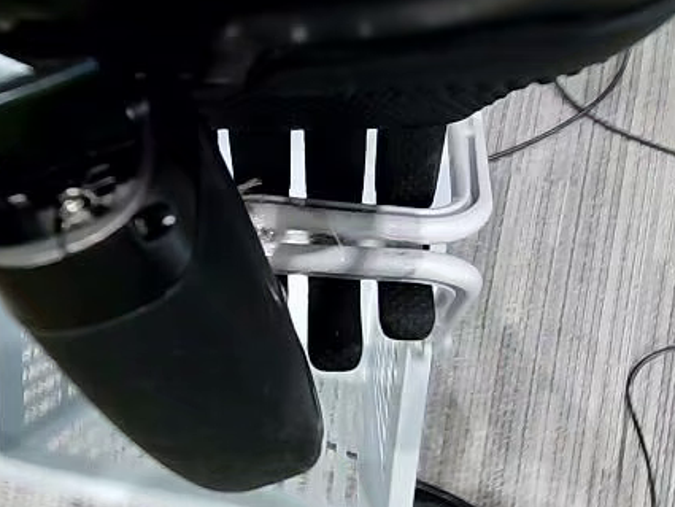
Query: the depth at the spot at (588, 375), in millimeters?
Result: 610 mm
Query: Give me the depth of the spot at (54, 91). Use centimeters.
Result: 5.2 cm
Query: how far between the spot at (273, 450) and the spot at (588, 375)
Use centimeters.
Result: 62.5 cm
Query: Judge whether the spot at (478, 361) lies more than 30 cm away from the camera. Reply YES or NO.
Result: YES
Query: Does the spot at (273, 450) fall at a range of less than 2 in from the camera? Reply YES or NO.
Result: NO
